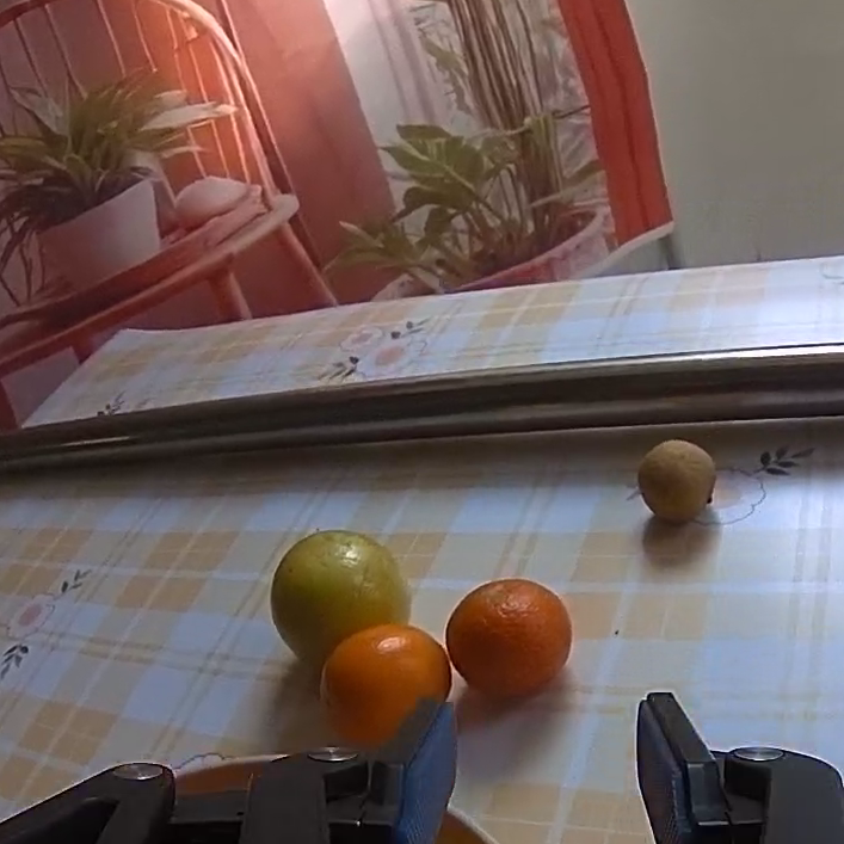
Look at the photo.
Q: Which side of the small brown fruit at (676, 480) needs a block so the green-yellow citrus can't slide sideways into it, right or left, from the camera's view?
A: Left
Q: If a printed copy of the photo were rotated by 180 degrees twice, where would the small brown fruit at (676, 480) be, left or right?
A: Right
